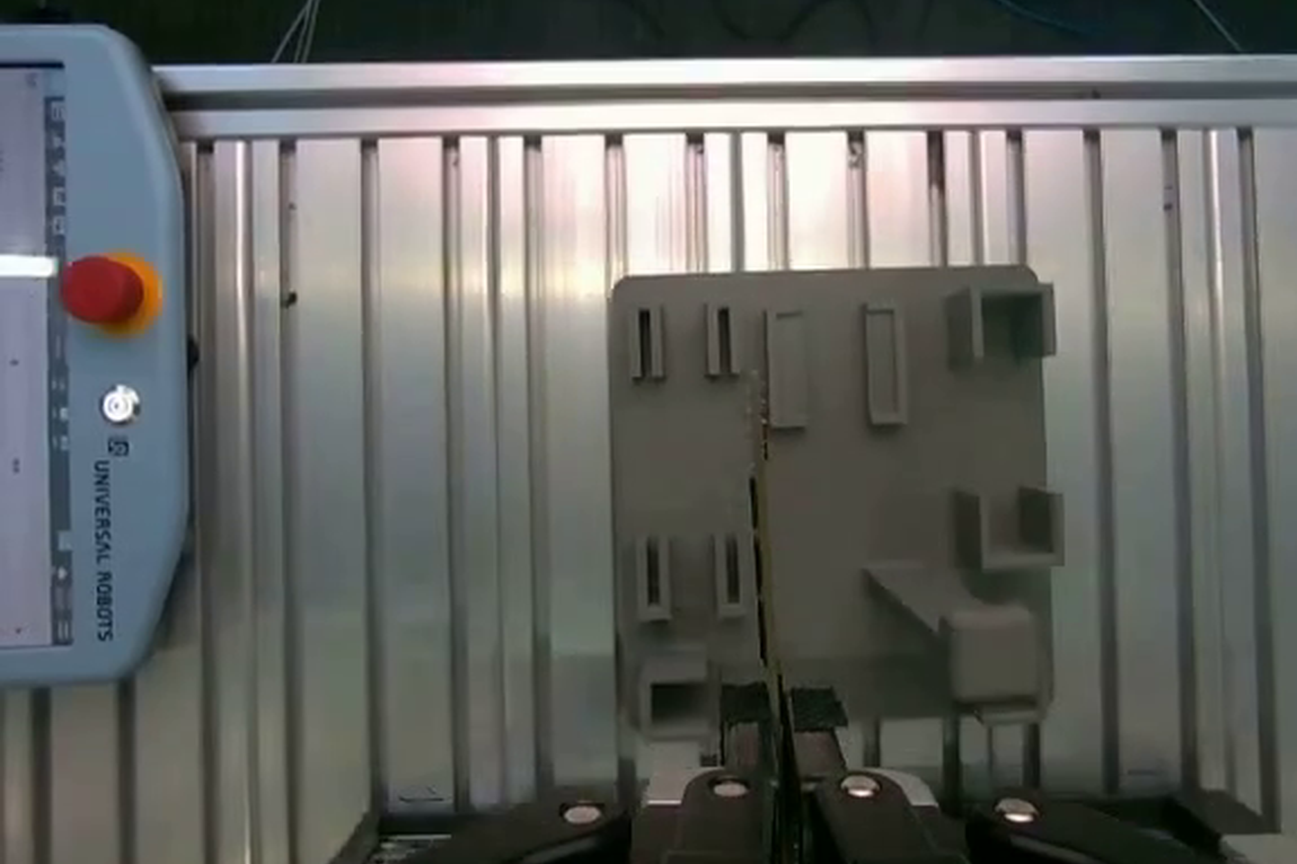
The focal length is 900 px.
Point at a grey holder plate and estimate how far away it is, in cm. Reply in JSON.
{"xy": [903, 508], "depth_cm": 42.8}
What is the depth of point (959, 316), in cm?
41.0
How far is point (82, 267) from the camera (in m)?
0.373
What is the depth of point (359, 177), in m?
0.434
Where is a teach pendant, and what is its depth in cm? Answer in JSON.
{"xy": [80, 348], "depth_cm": 39.1}
